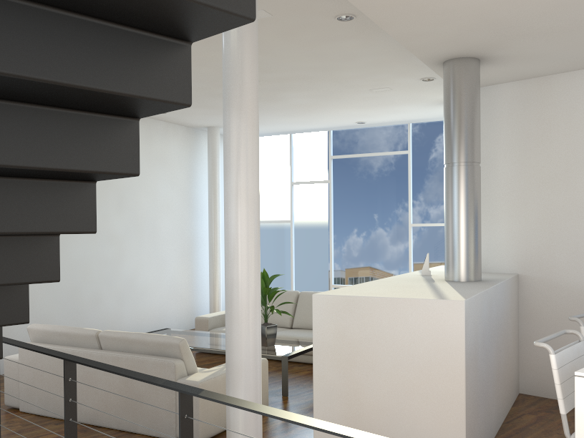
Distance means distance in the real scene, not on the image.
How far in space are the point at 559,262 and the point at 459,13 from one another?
6.66ft

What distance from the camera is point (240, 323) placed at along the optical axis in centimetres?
254

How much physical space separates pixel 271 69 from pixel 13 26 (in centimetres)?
367

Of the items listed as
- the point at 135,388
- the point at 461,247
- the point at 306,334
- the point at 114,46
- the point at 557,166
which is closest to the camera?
the point at 114,46

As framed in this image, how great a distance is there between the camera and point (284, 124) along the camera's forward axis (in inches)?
292

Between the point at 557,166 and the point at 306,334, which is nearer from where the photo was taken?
the point at 557,166

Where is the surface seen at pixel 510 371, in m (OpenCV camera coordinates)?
(1.41, 0.98, 4.12)

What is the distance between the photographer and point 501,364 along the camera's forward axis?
3.77 meters

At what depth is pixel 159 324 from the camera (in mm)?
6966

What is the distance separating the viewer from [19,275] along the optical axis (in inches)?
81.2

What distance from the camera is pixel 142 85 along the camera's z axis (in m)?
1.56

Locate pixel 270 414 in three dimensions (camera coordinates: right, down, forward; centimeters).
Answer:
(-5, 48, 156)

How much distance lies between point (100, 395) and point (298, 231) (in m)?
4.69

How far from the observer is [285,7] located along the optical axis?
140 inches

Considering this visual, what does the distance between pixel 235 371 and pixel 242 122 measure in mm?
1007

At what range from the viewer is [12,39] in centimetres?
133

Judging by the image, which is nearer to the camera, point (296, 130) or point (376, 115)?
point (376, 115)

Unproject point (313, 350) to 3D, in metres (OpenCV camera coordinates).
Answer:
(0.11, 0.66, 3.17)

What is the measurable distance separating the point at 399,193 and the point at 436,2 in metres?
4.72

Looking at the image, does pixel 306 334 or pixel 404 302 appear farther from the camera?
pixel 306 334

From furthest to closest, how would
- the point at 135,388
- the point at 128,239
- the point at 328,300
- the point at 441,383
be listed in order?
the point at 128,239 → the point at 135,388 → the point at 328,300 → the point at 441,383

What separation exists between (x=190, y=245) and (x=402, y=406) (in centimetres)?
489

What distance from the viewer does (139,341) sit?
3664mm
